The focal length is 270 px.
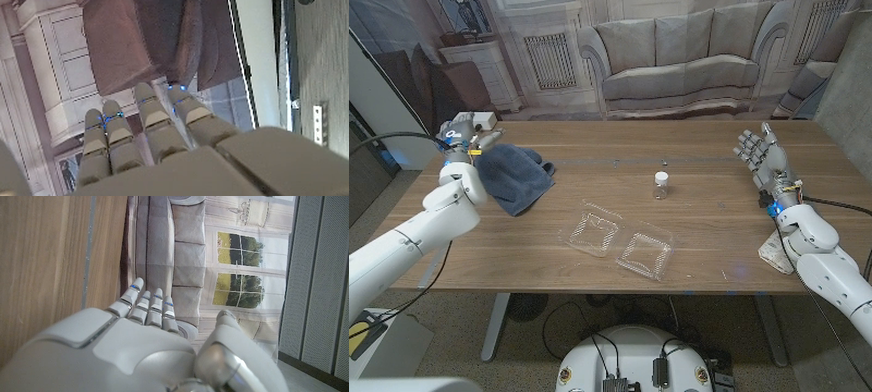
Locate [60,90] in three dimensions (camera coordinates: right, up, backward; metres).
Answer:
(-0.207, 0.013, -0.473)

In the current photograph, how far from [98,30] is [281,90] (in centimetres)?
173.3

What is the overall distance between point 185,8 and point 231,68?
0.174m

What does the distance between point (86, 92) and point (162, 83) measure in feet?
0.552

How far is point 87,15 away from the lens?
494 millimetres

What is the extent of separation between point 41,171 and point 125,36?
29.1 centimetres

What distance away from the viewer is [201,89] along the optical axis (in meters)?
0.668

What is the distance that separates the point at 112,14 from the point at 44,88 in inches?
7.35

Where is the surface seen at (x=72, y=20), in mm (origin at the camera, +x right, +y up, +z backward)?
(-186, 133, -476)

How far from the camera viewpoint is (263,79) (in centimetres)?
197.1

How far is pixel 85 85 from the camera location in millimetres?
500

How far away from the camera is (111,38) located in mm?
524

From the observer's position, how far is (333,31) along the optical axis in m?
1.722

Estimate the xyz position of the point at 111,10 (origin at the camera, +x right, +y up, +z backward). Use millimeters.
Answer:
(-121, 157, -520)

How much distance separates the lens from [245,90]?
73.7 cm

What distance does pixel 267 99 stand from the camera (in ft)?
6.617

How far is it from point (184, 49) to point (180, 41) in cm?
1.9

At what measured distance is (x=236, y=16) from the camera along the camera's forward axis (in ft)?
2.266
